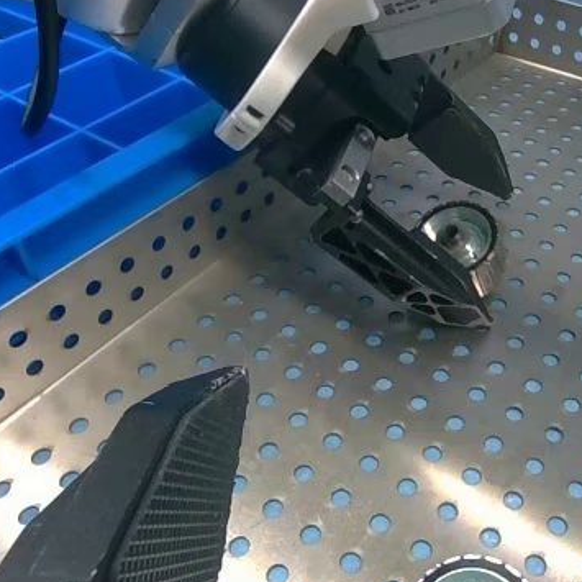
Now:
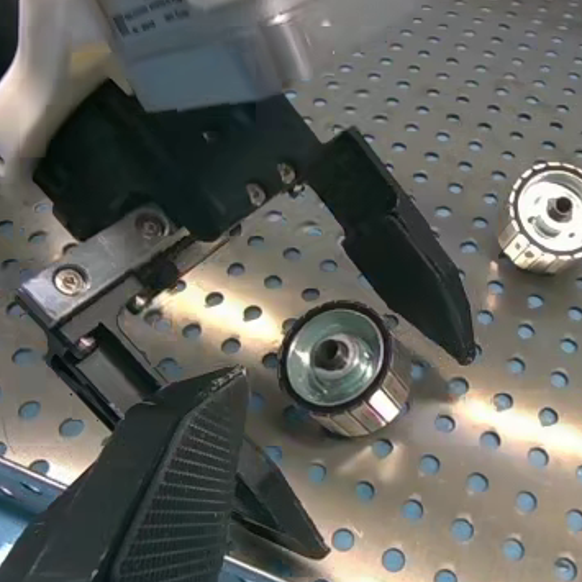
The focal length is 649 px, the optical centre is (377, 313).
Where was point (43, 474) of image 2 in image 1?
out of view
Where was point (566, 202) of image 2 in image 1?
out of view
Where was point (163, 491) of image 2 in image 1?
on the gripper
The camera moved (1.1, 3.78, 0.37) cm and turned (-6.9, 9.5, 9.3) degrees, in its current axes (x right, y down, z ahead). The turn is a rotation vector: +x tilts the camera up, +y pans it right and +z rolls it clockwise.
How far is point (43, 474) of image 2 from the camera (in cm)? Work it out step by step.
Match in image 1: out of view, so can't triangulate
Depth by eye ≈ 21.9 cm
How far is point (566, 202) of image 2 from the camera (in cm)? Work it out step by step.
Match in image 1: out of view, so can't triangulate
Depth by eye ≈ 26.7 cm
